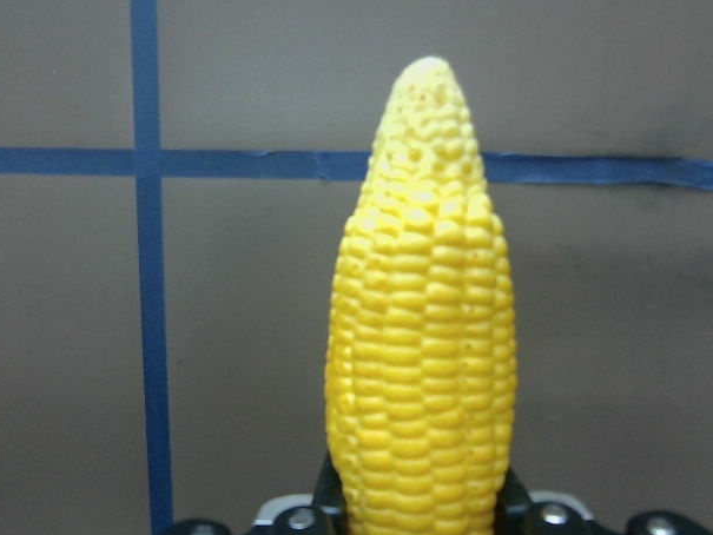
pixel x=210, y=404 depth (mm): 209
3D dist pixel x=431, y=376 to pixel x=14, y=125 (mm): 185
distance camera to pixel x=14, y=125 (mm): 204
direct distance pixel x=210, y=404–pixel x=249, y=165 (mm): 92
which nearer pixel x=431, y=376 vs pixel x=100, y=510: pixel x=431, y=376
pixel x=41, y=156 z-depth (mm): 204
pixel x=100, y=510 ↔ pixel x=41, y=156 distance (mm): 142
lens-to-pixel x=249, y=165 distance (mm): 194
